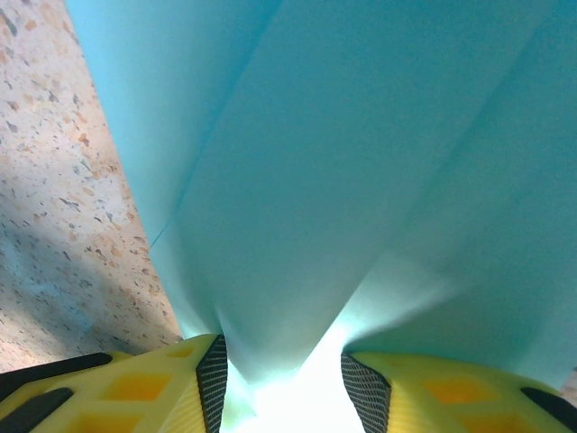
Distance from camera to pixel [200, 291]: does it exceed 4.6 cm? Yes
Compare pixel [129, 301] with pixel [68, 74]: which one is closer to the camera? Pixel [68, 74], I think.
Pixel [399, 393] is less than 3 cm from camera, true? No
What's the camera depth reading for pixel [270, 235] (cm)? I'd say 7.3 cm.
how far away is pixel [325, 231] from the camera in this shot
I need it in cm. About 6.7 cm.
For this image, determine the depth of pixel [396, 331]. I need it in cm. 7.5 cm.
